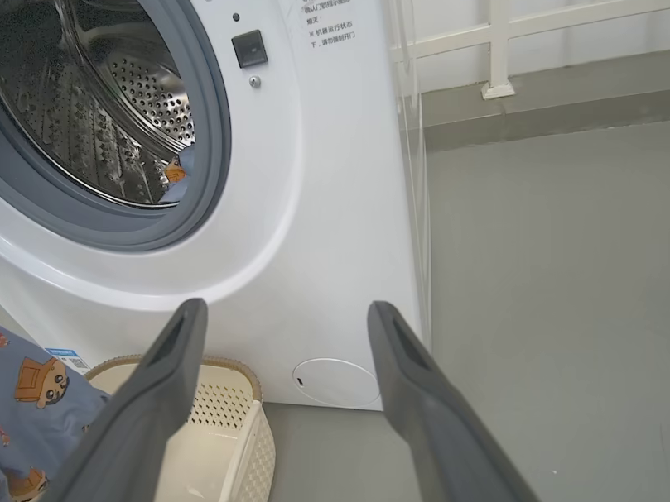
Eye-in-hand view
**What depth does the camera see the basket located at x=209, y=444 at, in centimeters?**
54.8

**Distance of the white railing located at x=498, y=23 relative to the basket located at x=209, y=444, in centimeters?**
100.4

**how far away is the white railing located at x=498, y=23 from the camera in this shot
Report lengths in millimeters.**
915

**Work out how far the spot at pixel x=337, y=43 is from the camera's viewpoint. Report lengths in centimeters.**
25.1

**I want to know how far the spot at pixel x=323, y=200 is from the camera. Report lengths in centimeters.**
32.9

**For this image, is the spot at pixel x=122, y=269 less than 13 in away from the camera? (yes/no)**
no

